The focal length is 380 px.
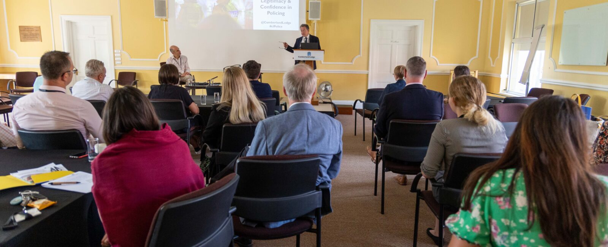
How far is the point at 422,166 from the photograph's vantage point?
93.4 inches

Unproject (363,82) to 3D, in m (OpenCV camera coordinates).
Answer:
(1.39, -0.96, 8.74)

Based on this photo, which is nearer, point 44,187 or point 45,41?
point 44,187

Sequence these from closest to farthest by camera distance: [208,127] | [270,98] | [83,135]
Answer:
1. [83,135]
2. [208,127]
3. [270,98]

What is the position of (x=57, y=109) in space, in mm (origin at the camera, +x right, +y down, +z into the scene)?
(-1608, -93, 2449)

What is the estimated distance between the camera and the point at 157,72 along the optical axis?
878 centimetres

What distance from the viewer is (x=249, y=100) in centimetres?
289

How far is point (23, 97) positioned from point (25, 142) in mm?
371

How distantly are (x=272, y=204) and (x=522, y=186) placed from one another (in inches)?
42.9

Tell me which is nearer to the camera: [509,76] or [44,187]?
[44,187]

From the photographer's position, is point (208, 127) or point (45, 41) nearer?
point (208, 127)

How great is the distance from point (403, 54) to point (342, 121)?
8.46ft

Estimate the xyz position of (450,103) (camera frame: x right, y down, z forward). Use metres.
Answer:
(0.92, -0.13, 2.36)

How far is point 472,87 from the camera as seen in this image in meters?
2.21

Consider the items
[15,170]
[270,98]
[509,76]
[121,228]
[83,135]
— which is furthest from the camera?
[509,76]

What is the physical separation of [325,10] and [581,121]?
7.76m

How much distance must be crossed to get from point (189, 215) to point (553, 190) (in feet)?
3.48

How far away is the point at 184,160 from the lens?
154 cm

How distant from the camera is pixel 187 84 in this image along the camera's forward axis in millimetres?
6152

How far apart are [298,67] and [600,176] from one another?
149 cm

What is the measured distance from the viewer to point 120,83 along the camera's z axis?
8547 millimetres

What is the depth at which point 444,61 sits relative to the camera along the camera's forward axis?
859cm

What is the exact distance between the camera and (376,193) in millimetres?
3529
